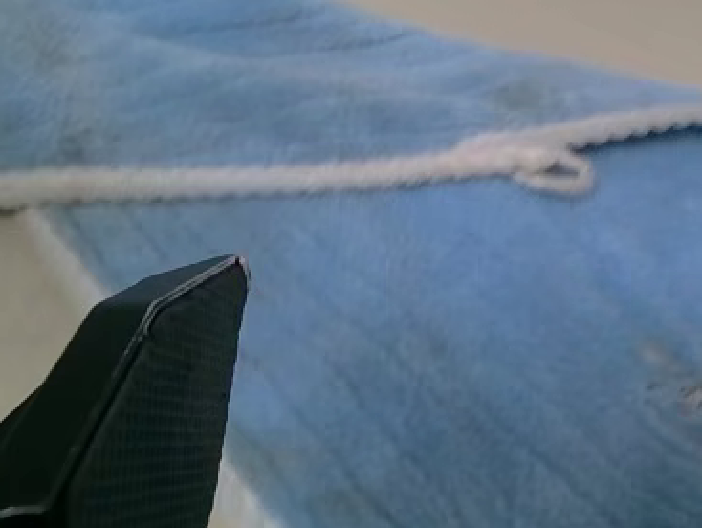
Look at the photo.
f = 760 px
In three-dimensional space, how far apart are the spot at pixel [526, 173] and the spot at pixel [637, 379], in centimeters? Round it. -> 8cm
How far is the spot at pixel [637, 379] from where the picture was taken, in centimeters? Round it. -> 17cm
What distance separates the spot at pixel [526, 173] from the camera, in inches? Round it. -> 9in
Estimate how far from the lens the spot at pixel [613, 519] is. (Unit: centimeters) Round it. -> 15cm
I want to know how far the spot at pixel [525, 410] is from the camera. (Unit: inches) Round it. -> 7in
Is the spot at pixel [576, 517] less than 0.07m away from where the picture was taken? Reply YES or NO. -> NO
